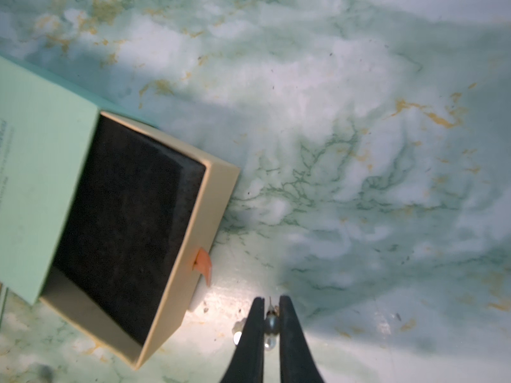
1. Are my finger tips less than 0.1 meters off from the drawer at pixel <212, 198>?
Yes
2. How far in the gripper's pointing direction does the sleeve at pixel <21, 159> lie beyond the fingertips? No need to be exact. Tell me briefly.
About 0.03 meters along the axis.
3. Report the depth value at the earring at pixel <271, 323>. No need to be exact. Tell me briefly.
Approximately 0.08 meters.
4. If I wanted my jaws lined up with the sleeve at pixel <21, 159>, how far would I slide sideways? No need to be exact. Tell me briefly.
Roughly 0.11 meters left for the sleeve at pixel <21, 159>.
